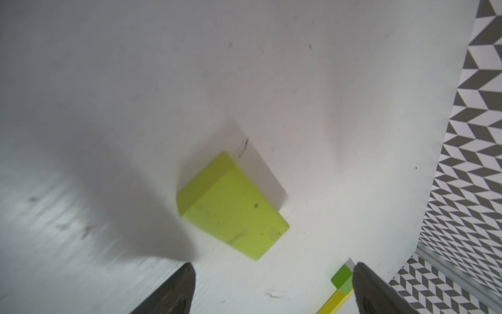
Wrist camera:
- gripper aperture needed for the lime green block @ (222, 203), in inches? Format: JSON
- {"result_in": 1.2}
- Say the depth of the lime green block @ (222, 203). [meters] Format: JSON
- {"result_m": 0.080}
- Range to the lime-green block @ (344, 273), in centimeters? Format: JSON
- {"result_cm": 26.2}
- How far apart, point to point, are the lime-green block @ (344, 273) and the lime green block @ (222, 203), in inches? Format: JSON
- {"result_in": 10.4}
